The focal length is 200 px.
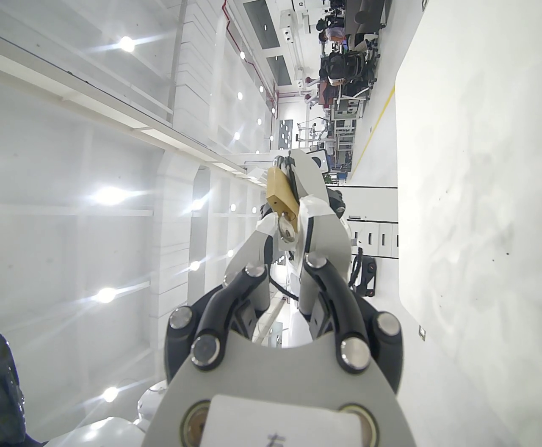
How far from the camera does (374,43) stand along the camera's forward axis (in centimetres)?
477.3

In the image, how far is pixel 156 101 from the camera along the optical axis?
11.784 feet

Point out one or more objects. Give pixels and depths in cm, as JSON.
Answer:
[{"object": "thin key", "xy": [288, 231], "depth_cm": 16.7}]

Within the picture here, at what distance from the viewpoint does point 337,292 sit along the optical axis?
3.31 inches

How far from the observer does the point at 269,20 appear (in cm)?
577.7

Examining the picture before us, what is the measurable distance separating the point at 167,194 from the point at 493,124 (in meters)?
4.25

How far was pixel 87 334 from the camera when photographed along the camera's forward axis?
2722 mm

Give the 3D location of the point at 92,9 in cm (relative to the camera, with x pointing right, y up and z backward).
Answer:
(-254.0, 280.0, -243.0)

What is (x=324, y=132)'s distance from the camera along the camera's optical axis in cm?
678.0

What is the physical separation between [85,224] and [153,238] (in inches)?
45.57

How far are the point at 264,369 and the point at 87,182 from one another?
3.73m

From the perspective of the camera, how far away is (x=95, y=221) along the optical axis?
2.83 meters

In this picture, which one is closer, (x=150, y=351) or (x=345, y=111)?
(x=150, y=351)

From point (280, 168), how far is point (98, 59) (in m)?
4.02

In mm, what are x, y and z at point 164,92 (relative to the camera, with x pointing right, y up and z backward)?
(-2134, 2334, -3849)

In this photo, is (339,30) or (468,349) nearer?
(468,349)

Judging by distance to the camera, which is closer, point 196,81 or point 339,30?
point 196,81

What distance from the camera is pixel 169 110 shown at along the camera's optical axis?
148.94 inches
